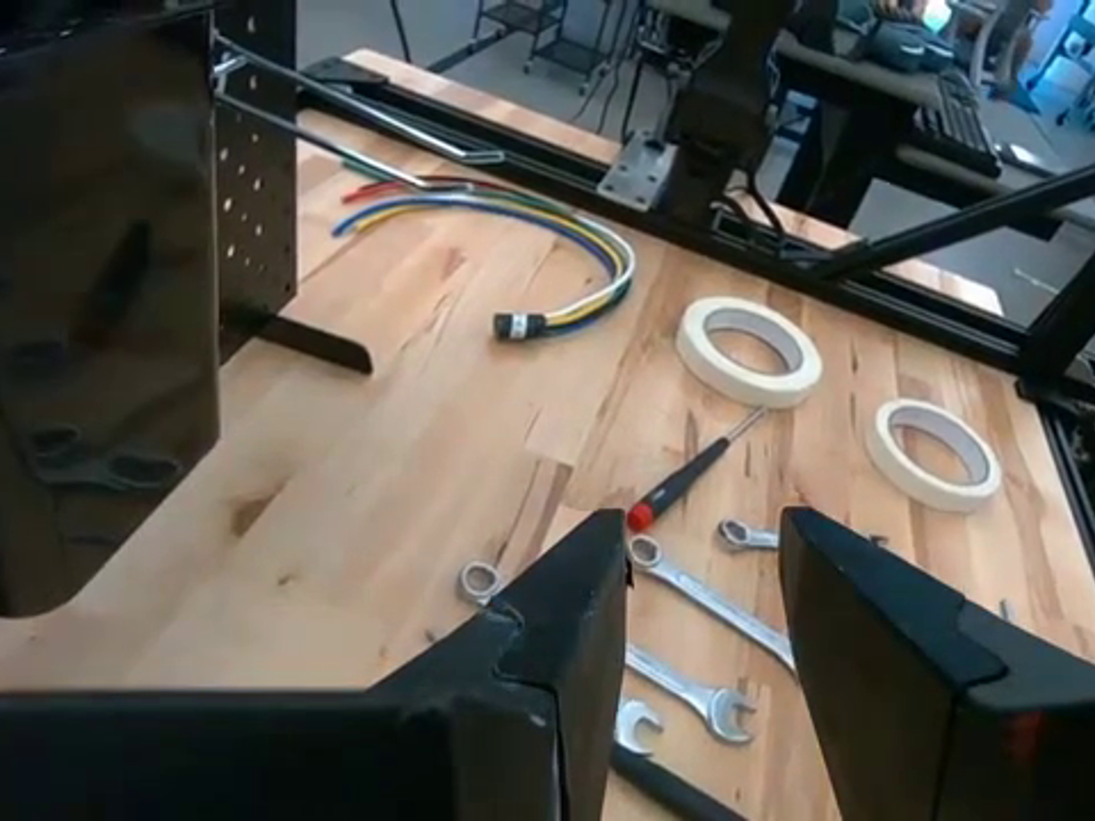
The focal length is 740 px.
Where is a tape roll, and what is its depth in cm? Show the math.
Location: (722, 311)
Edge pixels: (682, 319), (813, 384)
Size in the image = sqrt((813 - 682)^2 + (384 - 319)^2) = 146 px
True size ≈ 11.0 cm
Distance = focal length * true size / size in the image = 740 * 11.0 / 146 = 55.8 cm
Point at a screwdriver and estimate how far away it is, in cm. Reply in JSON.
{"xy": [671, 489], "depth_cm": 43.9}
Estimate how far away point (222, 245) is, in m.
0.36
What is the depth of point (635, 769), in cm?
31.2
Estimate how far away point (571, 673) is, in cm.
6.5
